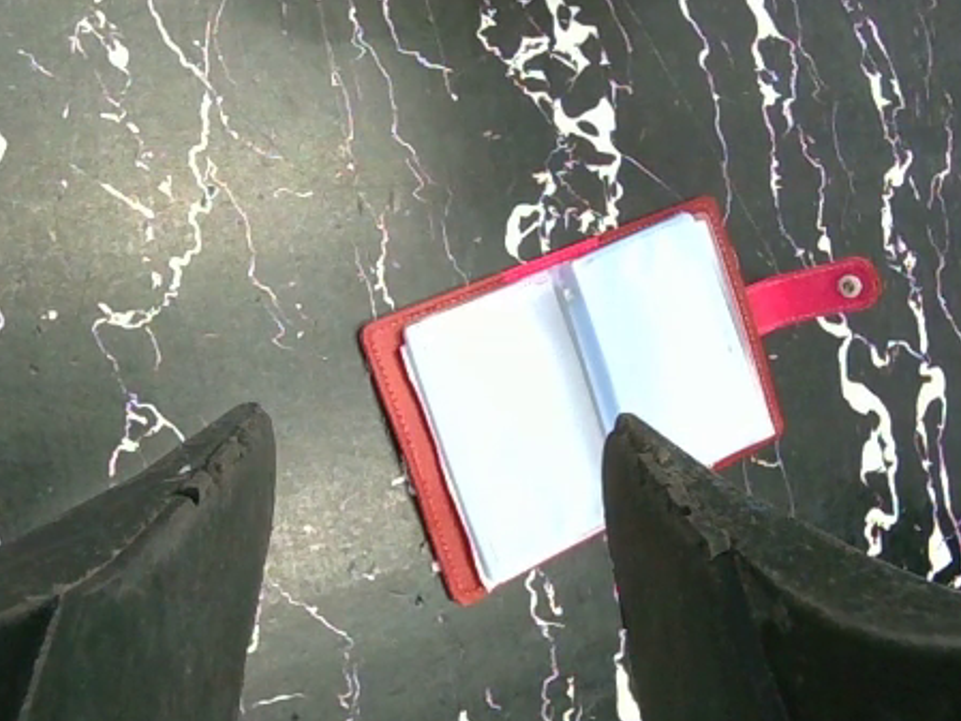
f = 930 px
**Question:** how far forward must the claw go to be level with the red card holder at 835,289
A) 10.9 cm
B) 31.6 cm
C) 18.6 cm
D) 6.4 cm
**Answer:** C

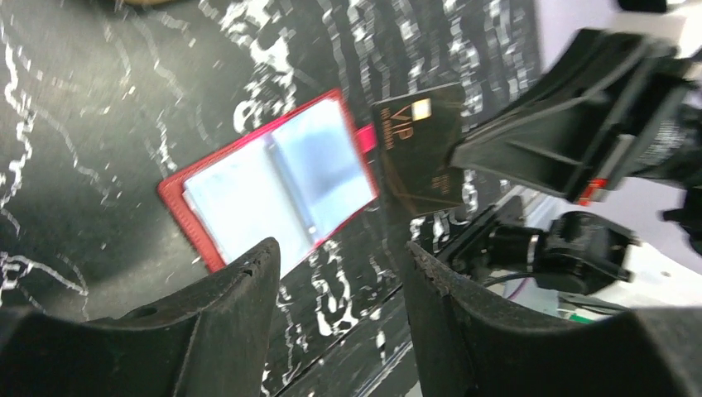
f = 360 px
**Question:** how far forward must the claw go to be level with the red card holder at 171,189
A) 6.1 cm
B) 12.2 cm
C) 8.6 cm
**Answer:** A

